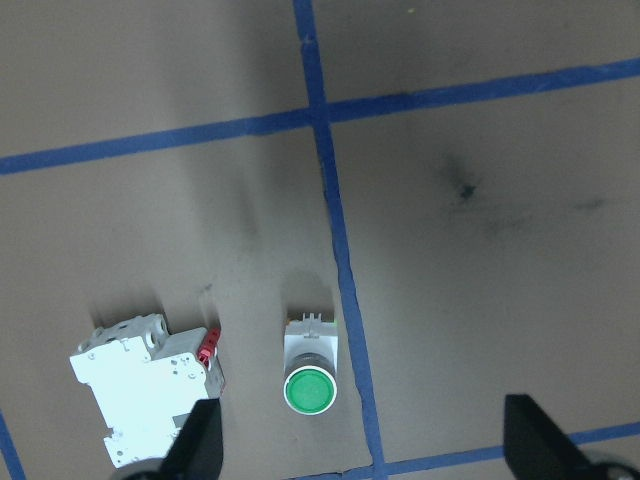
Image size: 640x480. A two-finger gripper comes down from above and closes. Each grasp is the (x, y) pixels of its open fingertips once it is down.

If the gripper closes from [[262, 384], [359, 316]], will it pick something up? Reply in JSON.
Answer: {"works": true}

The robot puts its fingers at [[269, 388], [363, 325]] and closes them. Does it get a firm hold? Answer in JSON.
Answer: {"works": true}

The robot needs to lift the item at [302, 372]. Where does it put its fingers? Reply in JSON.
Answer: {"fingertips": [[264, 358], [356, 359]]}

